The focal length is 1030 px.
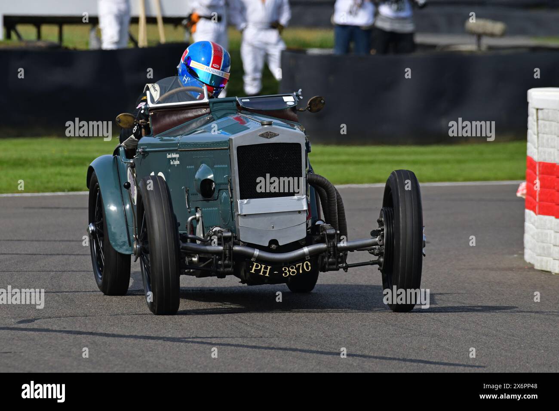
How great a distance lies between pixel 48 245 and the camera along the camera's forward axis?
10.1m

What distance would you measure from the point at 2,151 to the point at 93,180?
9.07 m

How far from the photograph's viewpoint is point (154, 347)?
19.5ft

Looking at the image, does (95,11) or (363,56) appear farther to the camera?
(95,11)

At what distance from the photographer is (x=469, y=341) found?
6227 millimetres

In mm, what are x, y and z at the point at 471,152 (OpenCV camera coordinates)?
(3331, -914, 17938)

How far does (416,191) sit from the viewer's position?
267 inches

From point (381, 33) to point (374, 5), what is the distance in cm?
59

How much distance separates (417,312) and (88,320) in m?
2.23

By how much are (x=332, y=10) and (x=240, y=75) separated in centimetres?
1258

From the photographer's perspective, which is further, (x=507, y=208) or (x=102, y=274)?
(x=507, y=208)

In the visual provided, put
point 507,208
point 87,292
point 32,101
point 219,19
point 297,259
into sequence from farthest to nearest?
1. point 219,19
2. point 32,101
3. point 507,208
4. point 87,292
5. point 297,259

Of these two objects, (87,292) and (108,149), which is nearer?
(87,292)

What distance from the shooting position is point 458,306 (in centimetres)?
745

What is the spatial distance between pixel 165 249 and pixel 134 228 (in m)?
0.74

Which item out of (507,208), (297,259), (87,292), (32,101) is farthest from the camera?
(32,101)

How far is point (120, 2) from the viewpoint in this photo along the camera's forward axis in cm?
1942

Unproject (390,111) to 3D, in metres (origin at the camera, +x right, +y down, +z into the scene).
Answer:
(1.83, -1.56, 17.12)

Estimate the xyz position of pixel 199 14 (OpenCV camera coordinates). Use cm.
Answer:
(-150, -356, 1931)

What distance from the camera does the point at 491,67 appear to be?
17250 millimetres

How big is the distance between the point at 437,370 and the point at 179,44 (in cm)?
1345

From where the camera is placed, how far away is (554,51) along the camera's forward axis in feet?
58.3

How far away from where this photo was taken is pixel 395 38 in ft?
63.0
